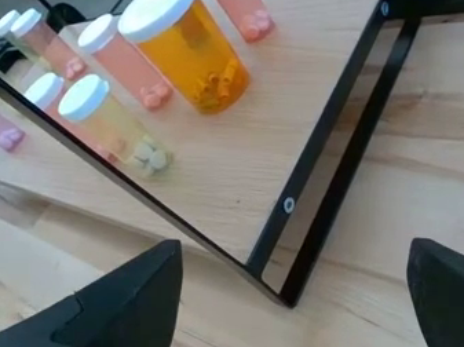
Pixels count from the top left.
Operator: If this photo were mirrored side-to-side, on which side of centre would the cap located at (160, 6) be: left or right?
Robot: right
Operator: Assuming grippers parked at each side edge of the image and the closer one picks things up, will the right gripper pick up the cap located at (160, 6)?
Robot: no
